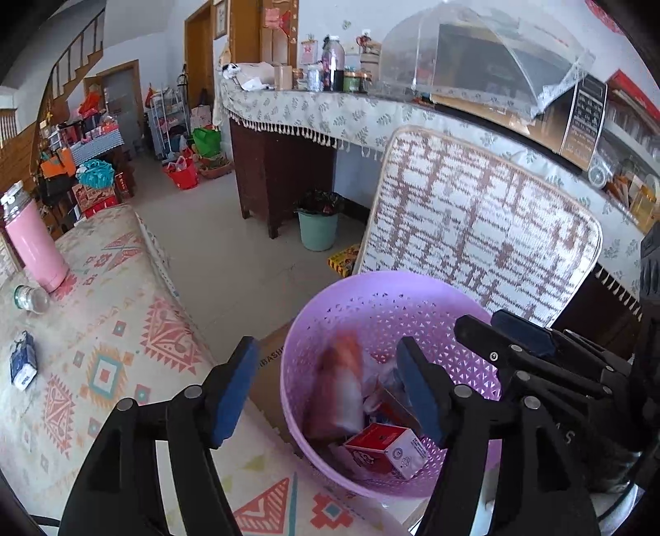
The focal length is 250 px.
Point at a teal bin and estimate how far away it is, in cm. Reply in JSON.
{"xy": [317, 227], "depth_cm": 135.5}
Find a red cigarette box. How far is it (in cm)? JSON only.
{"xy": [383, 449], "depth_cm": 20.8}
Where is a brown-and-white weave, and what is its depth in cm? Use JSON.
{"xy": [457, 215], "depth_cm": 36.6}
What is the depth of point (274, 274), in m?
1.355
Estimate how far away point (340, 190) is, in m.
1.697
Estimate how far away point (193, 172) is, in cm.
212.0
